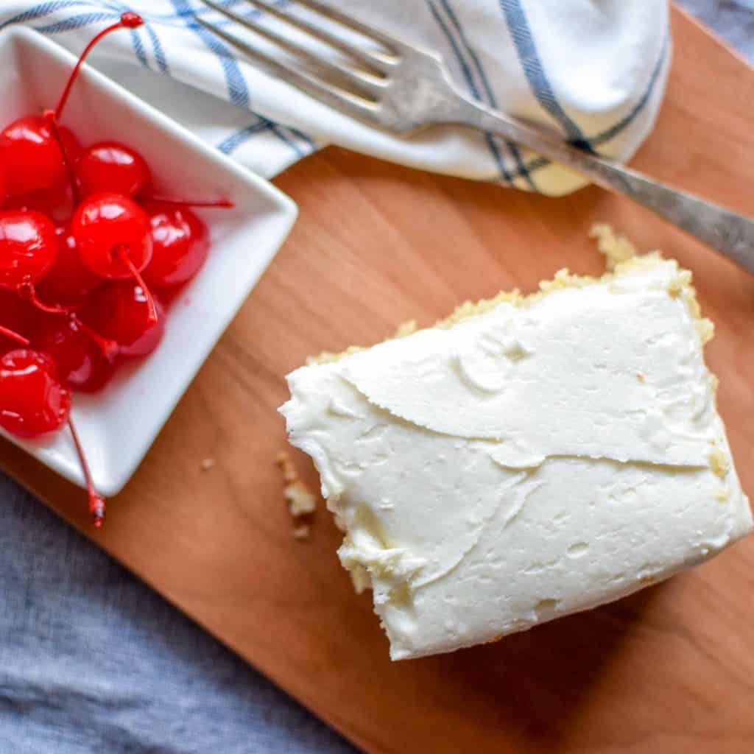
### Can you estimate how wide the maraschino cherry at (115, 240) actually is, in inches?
~0.7 in

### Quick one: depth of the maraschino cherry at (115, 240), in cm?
~33.9 cm

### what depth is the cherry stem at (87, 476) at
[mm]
~354 mm

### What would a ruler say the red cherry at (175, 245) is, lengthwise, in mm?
~21 mm

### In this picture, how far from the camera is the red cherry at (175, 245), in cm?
~35.4 cm

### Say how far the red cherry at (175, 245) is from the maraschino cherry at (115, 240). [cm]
~2.0 cm

